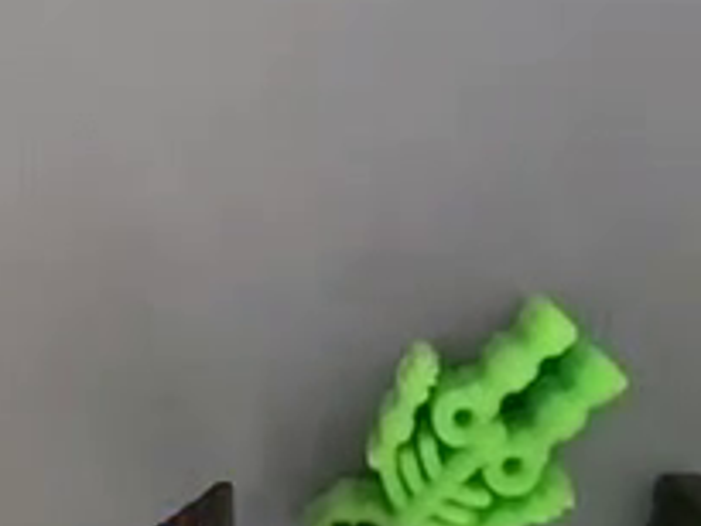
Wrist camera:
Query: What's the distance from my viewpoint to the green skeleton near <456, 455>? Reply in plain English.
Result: The estimated depth of the green skeleton near <456, 455> from the camera is 9.5 cm.
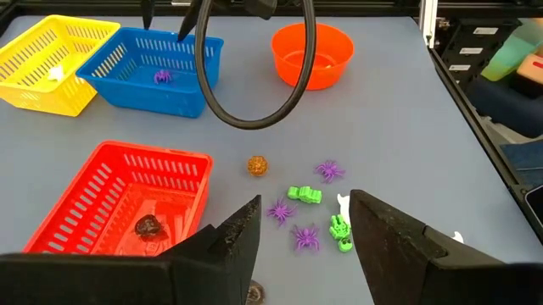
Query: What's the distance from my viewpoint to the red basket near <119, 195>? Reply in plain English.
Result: The estimated depth of the red basket near <119, 195> from the camera is 28.2 cm.
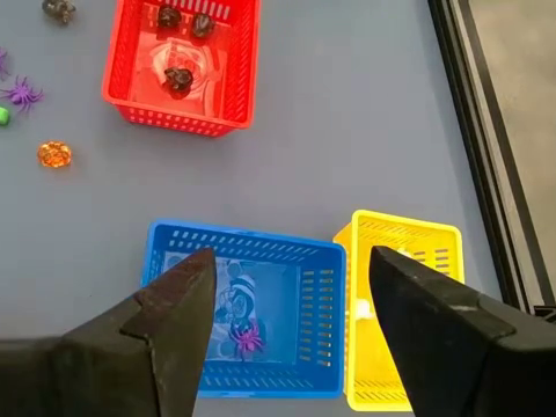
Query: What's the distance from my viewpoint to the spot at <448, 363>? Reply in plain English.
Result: The estimated depth of the spot at <448, 363> from the camera is 7.2 cm.
